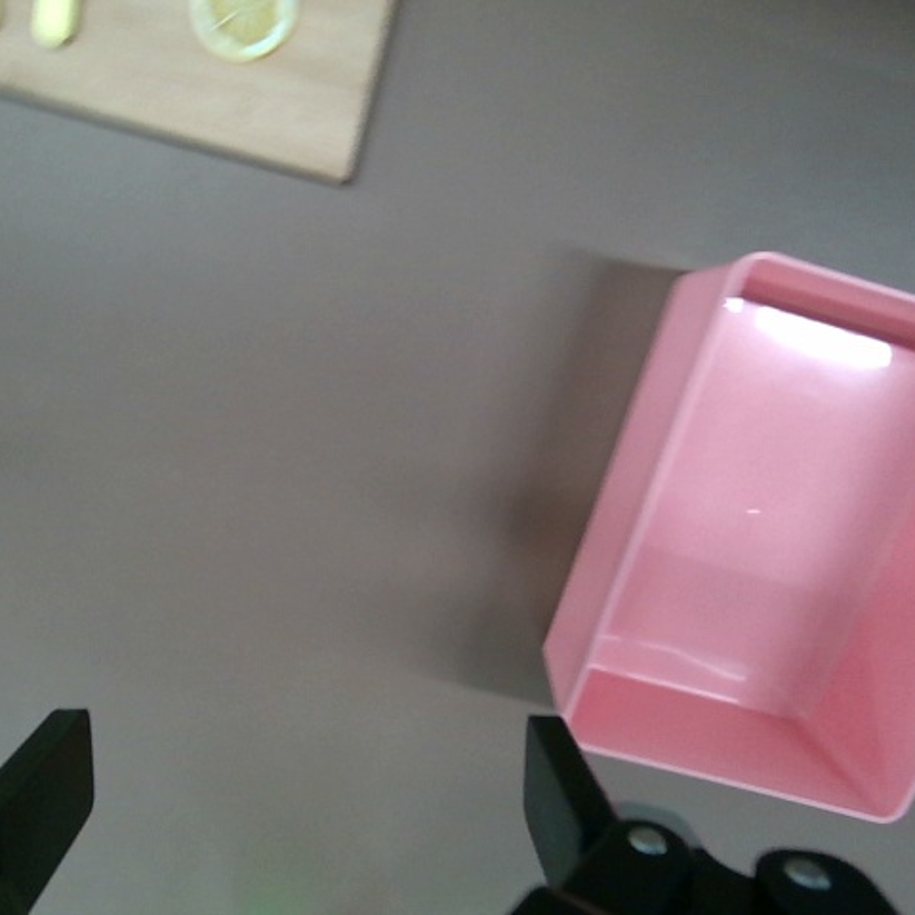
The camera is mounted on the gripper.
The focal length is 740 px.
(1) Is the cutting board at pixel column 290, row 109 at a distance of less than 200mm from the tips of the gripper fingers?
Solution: No.
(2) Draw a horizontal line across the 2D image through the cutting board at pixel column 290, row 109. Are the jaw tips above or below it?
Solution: Below.
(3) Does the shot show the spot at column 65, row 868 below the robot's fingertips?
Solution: Yes.
